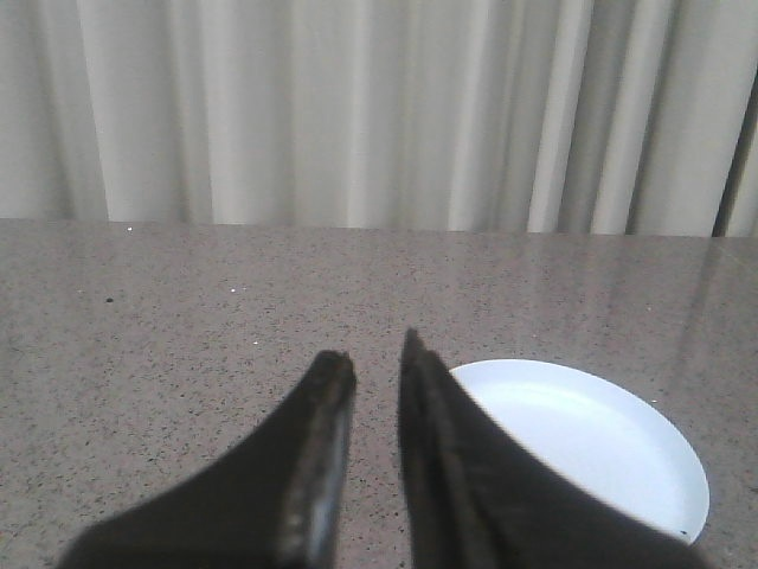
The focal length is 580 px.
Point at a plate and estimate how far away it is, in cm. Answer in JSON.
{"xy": [593, 432], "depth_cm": 41.1}
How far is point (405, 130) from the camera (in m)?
0.725
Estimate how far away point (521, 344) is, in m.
0.514
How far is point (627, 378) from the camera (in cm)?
47.0
